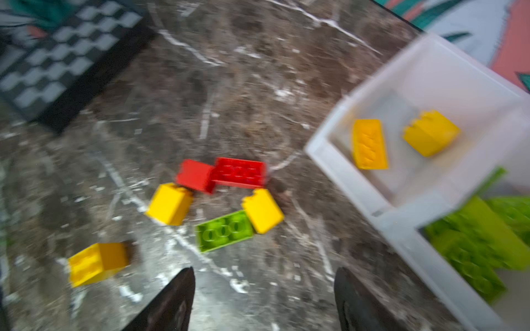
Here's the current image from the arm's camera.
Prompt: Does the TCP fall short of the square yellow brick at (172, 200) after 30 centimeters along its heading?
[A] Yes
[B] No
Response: [B]

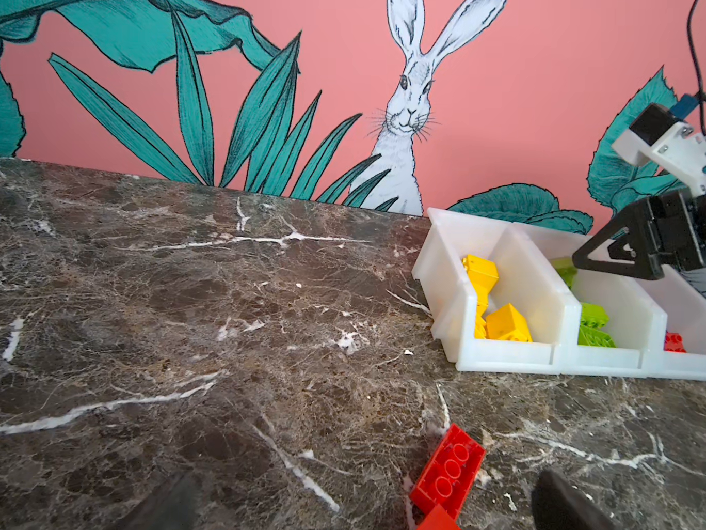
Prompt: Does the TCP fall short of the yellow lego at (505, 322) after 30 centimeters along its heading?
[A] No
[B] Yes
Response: [A]

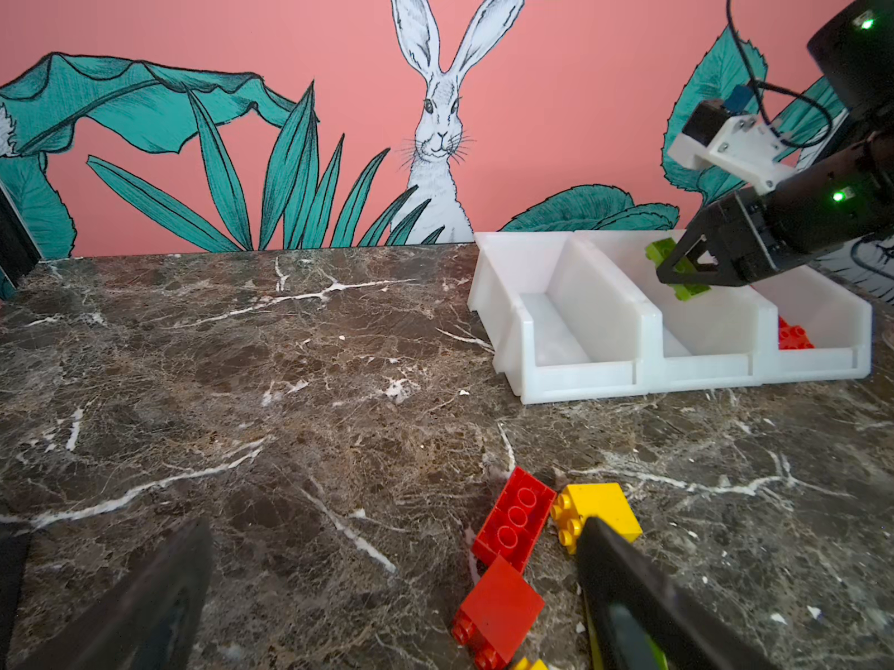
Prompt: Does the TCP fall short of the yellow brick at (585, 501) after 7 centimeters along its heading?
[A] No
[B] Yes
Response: [B]

